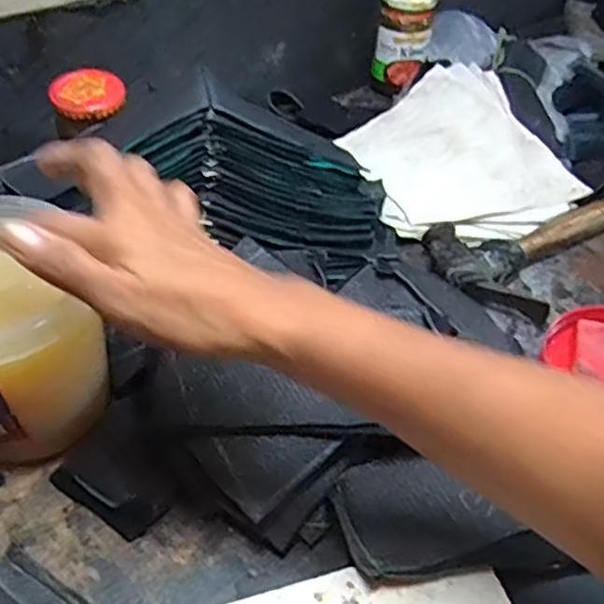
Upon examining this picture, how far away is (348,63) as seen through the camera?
80.8 centimetres

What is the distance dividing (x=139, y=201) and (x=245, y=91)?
438 millimetres

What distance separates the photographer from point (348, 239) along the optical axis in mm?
552

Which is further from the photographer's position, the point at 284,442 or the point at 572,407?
the point at 284,442

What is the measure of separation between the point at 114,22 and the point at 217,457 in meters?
0.407

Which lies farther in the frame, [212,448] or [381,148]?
[381,148]

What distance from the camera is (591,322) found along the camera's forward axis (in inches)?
20.72

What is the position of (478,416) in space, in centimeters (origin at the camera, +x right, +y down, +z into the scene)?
(7.7, 5.0, 29.7)

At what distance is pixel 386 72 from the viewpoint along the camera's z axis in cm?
77.9

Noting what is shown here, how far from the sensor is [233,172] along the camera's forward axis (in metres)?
0.521

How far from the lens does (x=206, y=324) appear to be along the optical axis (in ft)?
0.994

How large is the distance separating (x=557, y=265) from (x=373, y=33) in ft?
1.207

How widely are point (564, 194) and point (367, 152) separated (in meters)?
0.190

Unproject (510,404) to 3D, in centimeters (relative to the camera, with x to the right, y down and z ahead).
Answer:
(9.1, 4.5, 29.7)

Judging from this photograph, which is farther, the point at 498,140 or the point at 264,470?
the point at 498,140

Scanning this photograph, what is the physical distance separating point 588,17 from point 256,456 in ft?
2.717

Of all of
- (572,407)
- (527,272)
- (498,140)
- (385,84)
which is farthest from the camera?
(385,84)

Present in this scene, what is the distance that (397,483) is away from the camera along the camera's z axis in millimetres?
416

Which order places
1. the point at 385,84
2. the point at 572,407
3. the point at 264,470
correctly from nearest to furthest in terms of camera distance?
the point at 572,407 → the point at 264,470 → the point at 385,84

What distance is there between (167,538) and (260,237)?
0.792 feet

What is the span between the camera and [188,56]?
678mm

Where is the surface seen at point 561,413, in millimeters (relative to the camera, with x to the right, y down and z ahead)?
(111, 48, 292)

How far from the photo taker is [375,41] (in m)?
0.776
